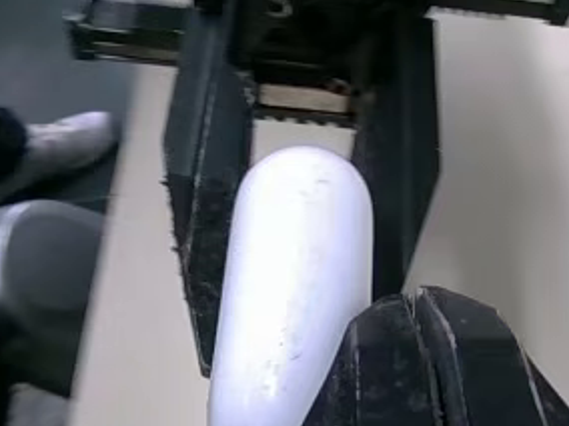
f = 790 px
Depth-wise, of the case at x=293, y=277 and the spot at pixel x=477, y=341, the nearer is the spot at pixel x=477, y=341.
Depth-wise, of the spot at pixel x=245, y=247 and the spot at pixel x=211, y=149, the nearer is the spot at pixel x=245, y=247.
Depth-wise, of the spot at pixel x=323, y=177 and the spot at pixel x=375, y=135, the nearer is the spot at pixel x=323, y=177.
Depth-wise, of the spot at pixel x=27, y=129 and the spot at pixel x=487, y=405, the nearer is the spot at pixel x=487, y=405.
